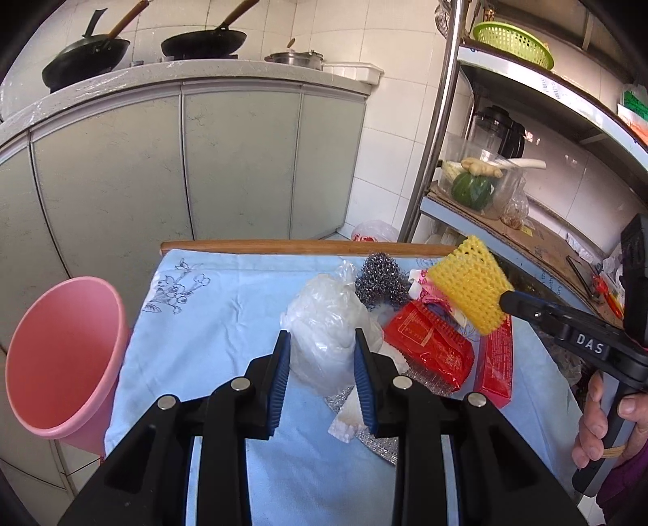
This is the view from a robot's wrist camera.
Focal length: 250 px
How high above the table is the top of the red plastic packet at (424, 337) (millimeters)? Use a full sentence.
Measured up from the table, the highest point of the red plastic packet at (424, 337) is at 36 millimeters.
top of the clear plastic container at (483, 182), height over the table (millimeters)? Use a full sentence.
Measured up from the table, the highest point of the clear plastic container at (483, 182) is at 167 millimeters.
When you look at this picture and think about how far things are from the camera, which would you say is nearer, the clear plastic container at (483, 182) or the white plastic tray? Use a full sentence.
For the clear plastic container at (483, 182) versus the white plastic tray, closer to the camera is the clear plastic container.
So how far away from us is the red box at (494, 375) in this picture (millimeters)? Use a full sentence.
Along the camera's viewing axis, the red box at (494, 375) is 192 millimeters out.
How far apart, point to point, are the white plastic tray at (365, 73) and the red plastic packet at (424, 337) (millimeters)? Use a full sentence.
Measured in 3D, the distance from the white plastic tray at (365, 73) to the red plastic packet at (424, 337) is 983 millimeters.
